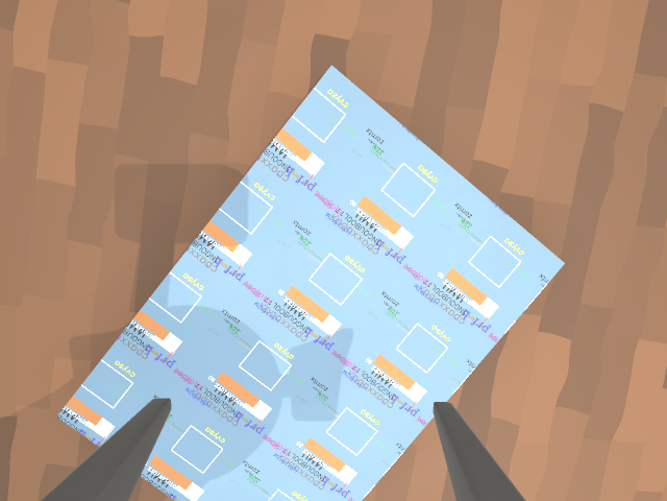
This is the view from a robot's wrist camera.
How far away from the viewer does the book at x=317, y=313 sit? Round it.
23 cm
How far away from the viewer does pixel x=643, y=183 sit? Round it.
25 cm
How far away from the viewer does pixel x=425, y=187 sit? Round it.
23 cm
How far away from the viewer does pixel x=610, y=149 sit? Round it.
25 cm
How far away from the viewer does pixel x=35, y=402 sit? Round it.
26 cm
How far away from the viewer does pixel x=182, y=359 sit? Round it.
23 cm
